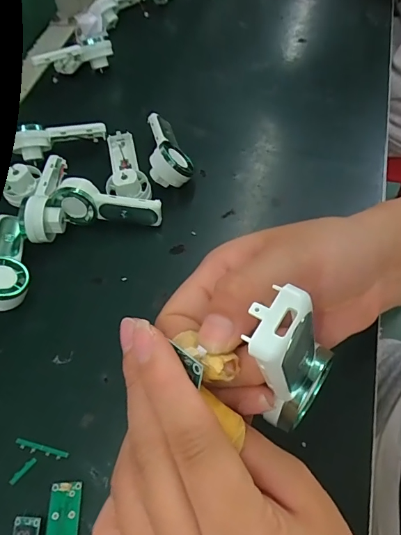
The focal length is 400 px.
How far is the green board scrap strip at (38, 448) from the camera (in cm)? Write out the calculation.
Opposite edges: (15, 442), (67, 458)
Real size ≈ 3.6 cm
Apparent size = sqrt((67 - 15)^2 + (458 - 442)^2) = 54 px
Distance from the camera = focal length * real size / apparent size = 400 * 3.6 / 54 = 26.7 cm
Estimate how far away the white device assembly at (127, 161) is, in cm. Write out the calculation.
Opposite edges: (127, 131), (127, 197)
Real size ≈ 6.1 cm
Apparent size = 197 - 131 = 66 px
Distance from the camera = focal length * real size / apparent size = 400 * 6.1 / 66 = 37.0 cm
